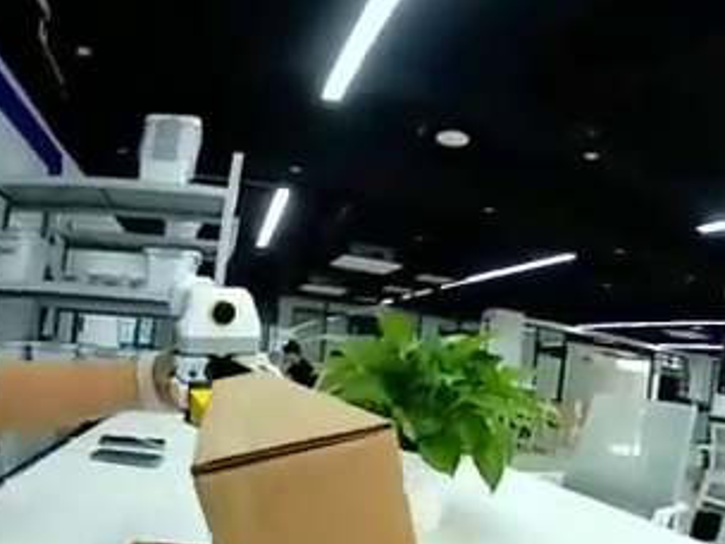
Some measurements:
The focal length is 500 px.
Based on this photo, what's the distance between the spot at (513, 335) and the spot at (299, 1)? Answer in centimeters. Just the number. 441.6
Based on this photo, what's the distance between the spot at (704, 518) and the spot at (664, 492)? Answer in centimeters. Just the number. 180.9
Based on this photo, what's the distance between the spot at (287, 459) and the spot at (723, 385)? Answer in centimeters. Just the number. 611.7
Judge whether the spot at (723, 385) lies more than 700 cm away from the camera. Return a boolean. false
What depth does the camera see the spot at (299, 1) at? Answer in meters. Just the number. 2.425
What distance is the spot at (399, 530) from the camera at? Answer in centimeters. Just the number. 9.0
